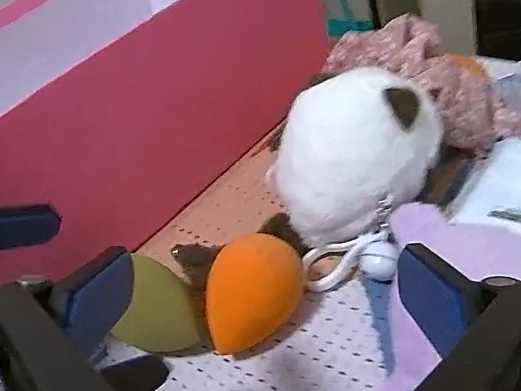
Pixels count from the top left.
Which side of the image centre is crowded by the pink box at (129, 80), left or right?
a) left
b) right
a)
Put a dot at the midpoint of the white plush and the green ball at (158, 322): is the white plush to the dot's right or left?
a) right
b) left
a)
To swap the places of the orange ball at (257, 274) and the white plush, which way in the image must the orange ball at (257, 274) move, right or left?
a) right
b) left
a)
Sliding a ruler held flat across the picture from its top edge downward, which of the green ball at (158, 322) or the white plush does the ruler reach first?
a) the green ball
b) the white plush
b)
